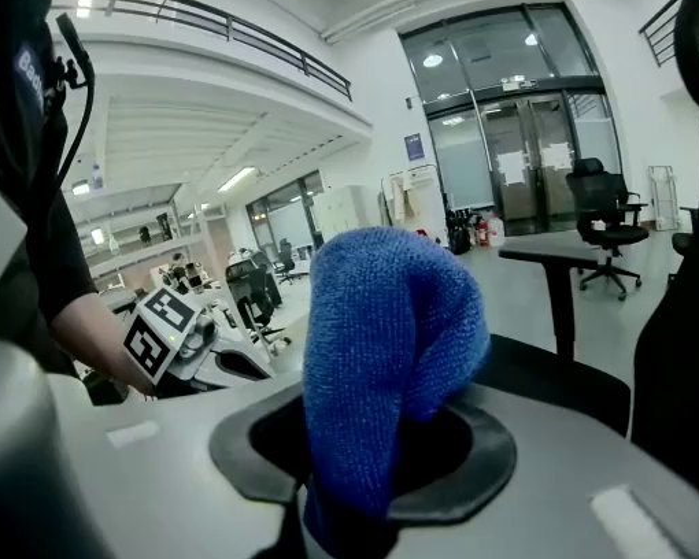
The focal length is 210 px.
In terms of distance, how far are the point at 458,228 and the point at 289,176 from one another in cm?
400.9

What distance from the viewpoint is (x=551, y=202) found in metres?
2.483

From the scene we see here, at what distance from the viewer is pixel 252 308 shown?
2.230 meters

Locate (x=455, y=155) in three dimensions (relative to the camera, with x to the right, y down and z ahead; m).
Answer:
(1.875, -2.214, 3.053)

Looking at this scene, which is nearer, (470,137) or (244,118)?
(244,118)

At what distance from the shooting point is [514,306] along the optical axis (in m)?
1.471

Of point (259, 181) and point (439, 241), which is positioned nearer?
point (439, 241)

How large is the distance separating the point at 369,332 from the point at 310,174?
5.331 meters

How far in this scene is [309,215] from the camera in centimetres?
515.4

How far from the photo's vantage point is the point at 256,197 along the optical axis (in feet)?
18.047

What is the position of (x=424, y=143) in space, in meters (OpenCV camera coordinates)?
(1.273, -2.373, 3.036)

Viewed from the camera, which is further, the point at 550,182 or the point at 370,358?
the point at 550,182

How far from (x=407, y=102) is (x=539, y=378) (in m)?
4.203

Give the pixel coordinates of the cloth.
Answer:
[388, 350]

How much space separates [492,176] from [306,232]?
4.460 meters

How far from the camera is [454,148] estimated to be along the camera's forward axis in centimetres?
301.7

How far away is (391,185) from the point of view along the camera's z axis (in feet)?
11.299

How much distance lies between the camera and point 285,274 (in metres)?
5.469
